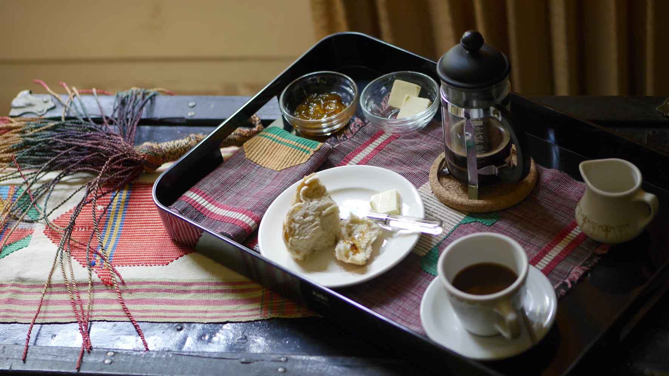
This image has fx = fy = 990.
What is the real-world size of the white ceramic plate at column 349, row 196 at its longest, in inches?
About 7.4 inches.
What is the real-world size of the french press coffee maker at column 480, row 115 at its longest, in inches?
About 6.5 inches.
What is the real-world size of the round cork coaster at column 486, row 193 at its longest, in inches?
About 4.2 inches.
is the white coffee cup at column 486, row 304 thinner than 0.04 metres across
Nope
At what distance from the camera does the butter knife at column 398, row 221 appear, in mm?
About 1088 millimetres from the camera.
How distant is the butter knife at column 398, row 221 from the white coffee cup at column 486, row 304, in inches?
The distance is about 7.8 inches.
